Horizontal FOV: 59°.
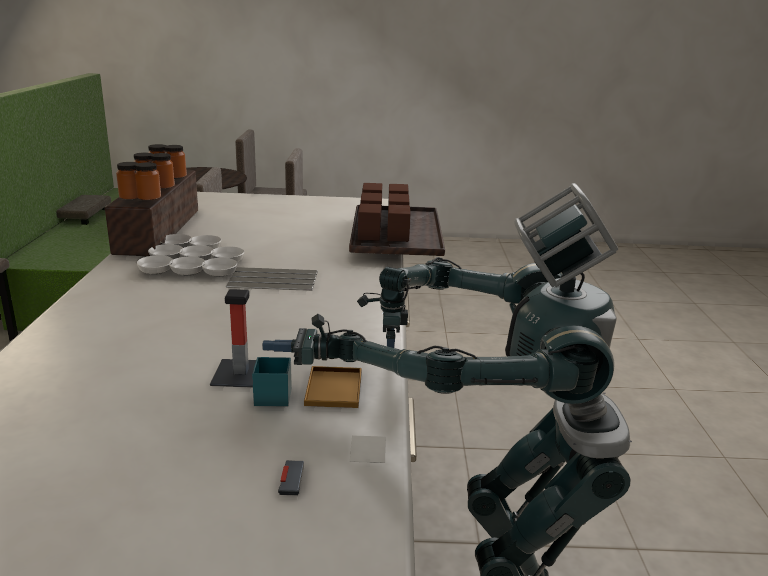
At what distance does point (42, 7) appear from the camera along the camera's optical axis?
5315 millimetres

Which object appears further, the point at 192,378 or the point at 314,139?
the point at 314,139

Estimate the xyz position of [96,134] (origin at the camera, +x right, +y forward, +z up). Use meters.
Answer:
(-2.205, 5.225, 1.177)

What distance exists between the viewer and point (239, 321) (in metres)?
1.791

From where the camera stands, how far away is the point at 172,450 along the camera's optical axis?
154.8 cm

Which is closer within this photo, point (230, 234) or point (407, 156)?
point (230, 234)

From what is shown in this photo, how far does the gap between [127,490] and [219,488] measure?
188 mm

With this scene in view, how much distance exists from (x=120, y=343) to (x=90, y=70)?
4278 mm

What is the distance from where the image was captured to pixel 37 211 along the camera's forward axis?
4383mm

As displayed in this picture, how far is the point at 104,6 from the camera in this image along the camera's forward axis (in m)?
5.307

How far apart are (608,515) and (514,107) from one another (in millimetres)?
3695

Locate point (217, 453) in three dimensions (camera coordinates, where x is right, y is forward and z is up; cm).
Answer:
(-37.7, 154.4, -37.5)

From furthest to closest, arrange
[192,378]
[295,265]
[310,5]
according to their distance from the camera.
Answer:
[310,5]
[295,265]
[192,378]

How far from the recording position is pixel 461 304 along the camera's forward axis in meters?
4.641

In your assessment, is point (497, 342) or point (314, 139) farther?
point (314, 139)

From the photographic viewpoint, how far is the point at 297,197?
3.571 m

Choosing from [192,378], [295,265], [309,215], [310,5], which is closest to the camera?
[192,378]

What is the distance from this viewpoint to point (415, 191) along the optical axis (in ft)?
19.162

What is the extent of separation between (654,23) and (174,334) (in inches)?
187.79

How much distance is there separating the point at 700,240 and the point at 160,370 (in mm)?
5359

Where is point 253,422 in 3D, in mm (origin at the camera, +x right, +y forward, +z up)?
(-318, 1661, -328)

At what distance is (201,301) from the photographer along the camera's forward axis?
2.311 meters

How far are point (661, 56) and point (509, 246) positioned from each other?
1.905 metres
